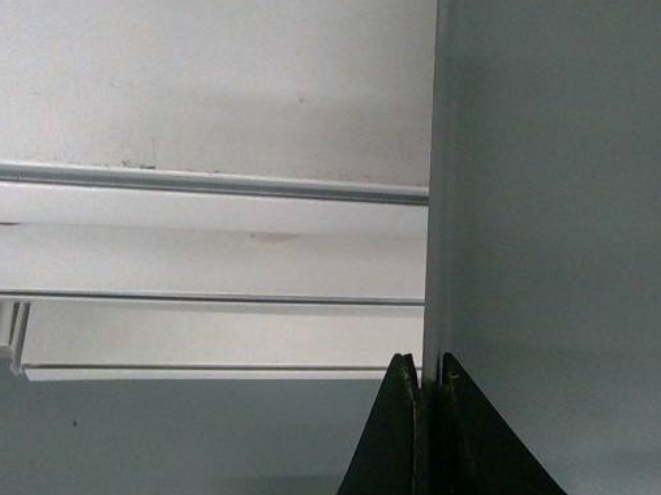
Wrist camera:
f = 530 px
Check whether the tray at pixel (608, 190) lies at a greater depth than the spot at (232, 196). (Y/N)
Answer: N
